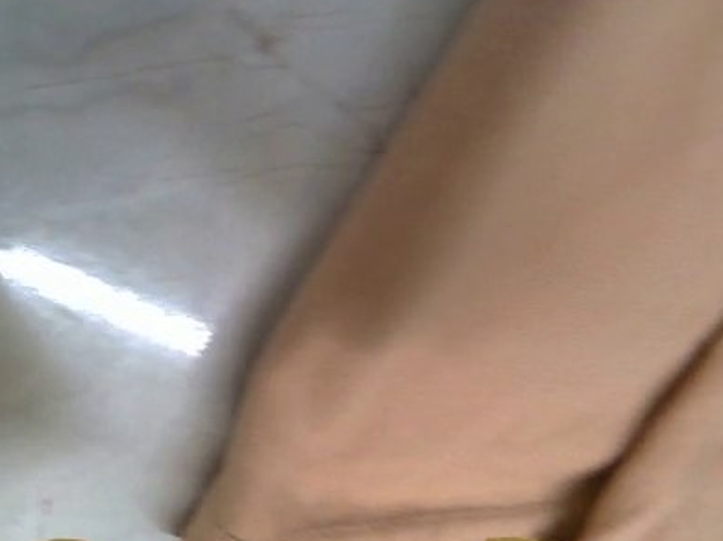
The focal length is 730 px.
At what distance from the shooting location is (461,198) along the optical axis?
0.106 metres

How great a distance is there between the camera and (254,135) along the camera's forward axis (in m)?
0.091

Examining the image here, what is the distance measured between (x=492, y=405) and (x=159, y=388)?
2.37 inches

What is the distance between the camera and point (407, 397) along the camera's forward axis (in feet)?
0.396

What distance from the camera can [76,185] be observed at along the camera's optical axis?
3.30 inches

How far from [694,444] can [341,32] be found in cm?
12.7

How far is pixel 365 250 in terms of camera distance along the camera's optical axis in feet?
0.345

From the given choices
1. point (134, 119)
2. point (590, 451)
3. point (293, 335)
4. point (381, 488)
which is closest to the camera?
point (134, 119)

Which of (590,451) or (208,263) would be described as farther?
(590,451)

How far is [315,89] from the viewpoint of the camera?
0.302 feet

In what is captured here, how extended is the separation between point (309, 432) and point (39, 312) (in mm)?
45

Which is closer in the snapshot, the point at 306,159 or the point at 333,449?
the point at 306,159

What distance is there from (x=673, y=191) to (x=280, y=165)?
6.8 centimetres

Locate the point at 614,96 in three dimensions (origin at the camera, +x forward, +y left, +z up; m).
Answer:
(0.109, -0.036, 0.025)

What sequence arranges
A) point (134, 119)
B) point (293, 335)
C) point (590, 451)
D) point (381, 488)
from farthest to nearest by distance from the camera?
point (590, 451) > point (381, 488) > point (293, 335) > point (134, 119)

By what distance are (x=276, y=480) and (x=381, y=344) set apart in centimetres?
2.9

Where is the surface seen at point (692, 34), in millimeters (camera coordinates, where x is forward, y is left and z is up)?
(110, -47, 34)

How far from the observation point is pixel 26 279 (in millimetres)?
87

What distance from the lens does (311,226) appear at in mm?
102

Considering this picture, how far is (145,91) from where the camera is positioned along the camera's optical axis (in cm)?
8.2

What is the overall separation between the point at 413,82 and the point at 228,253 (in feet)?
0.110

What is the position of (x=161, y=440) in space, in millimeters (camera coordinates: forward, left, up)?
(110, 31, -27)
